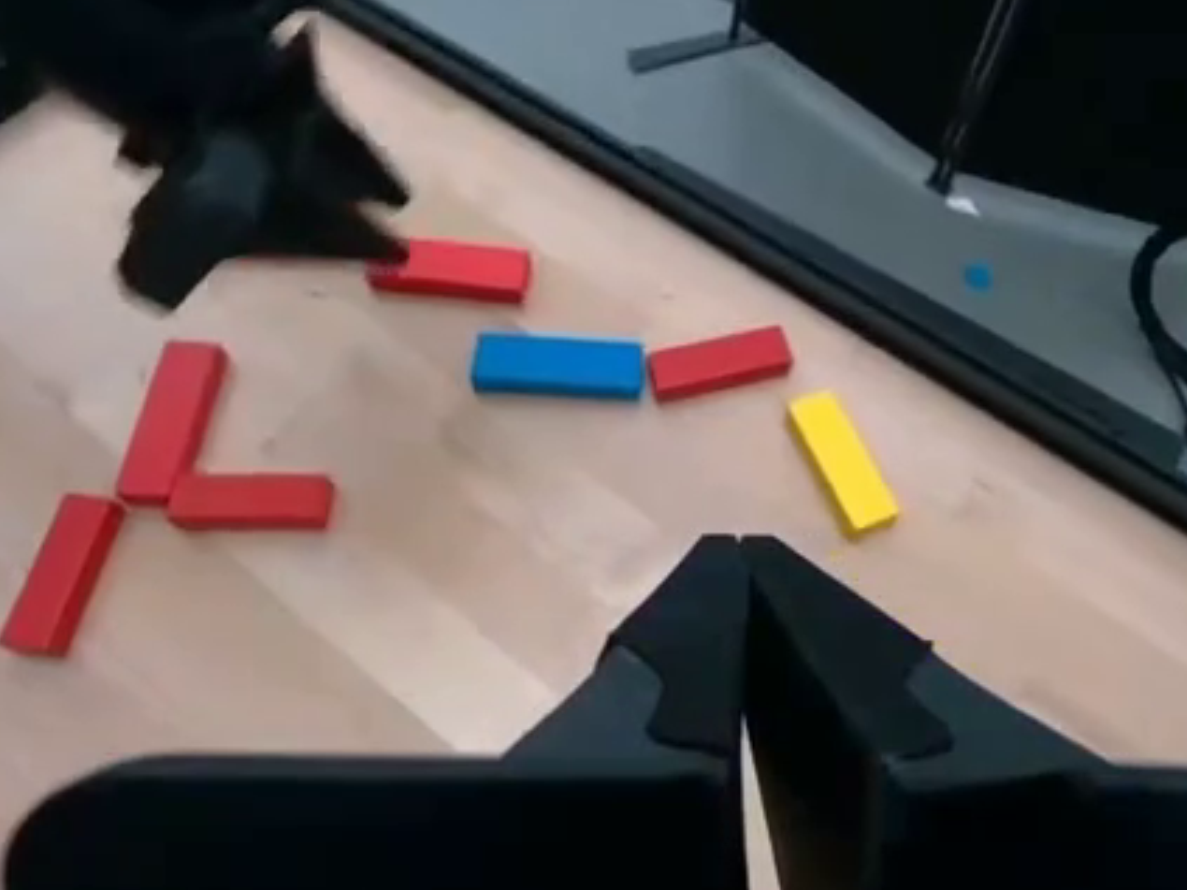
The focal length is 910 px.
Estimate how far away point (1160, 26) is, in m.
1.28
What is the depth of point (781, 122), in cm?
173.6
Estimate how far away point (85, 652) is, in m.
0.42
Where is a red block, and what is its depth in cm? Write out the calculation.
Location: (79, 534)
Opposite edges: (28, 652), (101, 497)
Size in the image = sqrt((101 - 28)^2 + (652 - 497)^2) = 171 px
Real size: about 7.6 cm
Distance from the camera = focal length * real size / size in the image = 910 * 7.6 / 171 = 40.4 cm
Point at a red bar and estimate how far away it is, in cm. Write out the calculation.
Location: (733, 360)
Opposite edges: (652, 378), (789, 348)
Size in the image = sqrt((789 - 652)^2 + (378 - 348)^2) = 140 px
Real size: about 7.6 cm
Distance from the camera = focal length * real size / size in the image = 910 * 7.6 / 140 = 49.4 cm
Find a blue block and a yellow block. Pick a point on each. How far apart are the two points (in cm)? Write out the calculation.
Blue block: at (528, 363), depth: about 48.3 cm
Yellow block: at (829, 436), depth: about 46.5 cm
Difference in the image plane: about 16.1 cm
Depth difference = 48.3 - 46.5 = 1.8 cm
Straight-line distance = sqrt(difference in the image plane^2 + depth difference^2) = sqrt(16.1^2 + 1.8^2) = 16.2 cm
